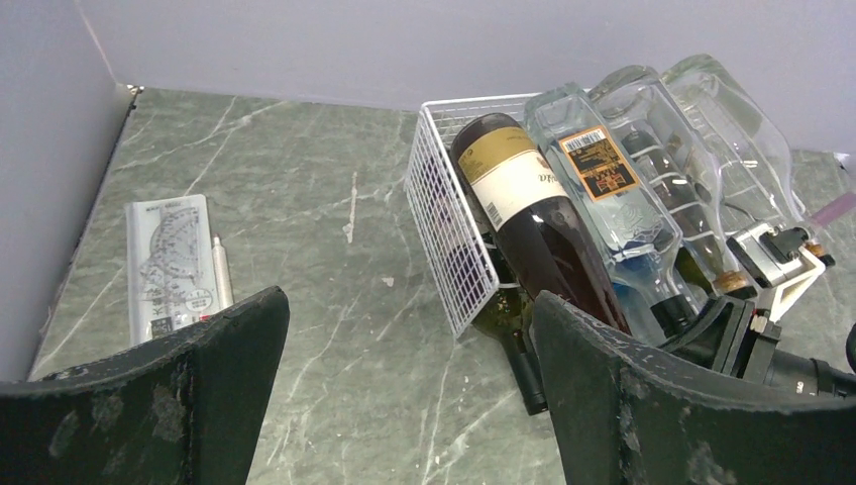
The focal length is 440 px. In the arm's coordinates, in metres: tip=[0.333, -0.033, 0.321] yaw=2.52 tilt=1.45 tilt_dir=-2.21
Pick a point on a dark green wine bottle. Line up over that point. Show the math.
Dark green wine bottle: pixel (501, 322)
Going straight down, the gripper lands at: (359, 435)
Gap right in the picture: about 0.124 m
Gap up in the picture: about 0.098 m
Picture right, in the arm's axes = (cos(yaw), sin(yaw)) = (cos(2.52), sin(2.52)) = (-0.813, 0.582)
Picture up, in the arm's axes = (-sin(yaw), cos(yaw)) = (-0.582, -0.813)
Move = gap right * picture right + gap up * picture up = 0.124 * (-0.813, 0.582) + 0.098 * (-0.582, -0.813) = (-0.158, -0.008) m
Goal = tip + move = (0.333, -0.033) + (-0.158, -0.008) = (0.175, -0.041) m
Distance to move = sqrt((-0.158)^2 + (-0.008)^2) = 0.158 m
Lined up to begin with (within 0.02 m)? 0.158 >= 0.02, so no
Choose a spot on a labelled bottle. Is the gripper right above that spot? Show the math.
Labelled bottle: pixel (539, 231)
Going straight down, the gripper lands at: (359, 435)
Gap right in the picture: about 0.120 m
Gap up in the picture: about 0.131 m
Picture right, in the arm's axes = (cos(yaw), sin(yaw)) = (cos(2.52), sin(2.52)) = (-0.813, 0.582)
Picture up, in the arm's axes = (-sin(yaw), cos(yaw)) = (-0.582, -0.813)
Move = gap right * picture right + gap up * picture up = 0.120 * (-0.813, 0.582) + 0.131 * (-0.582, -0.813) = (-0.174, -0.037) m
Goal = tip + move = (0.333, -0.033) + (-0.174, -0.037) = (0.159, -0.070) m
Distance to move = sqrt((-0.174)^2 + (-0.037)^2) = 0.178 m
Lined up (within 0.02 m)? 0.178 >= 0.02, so no
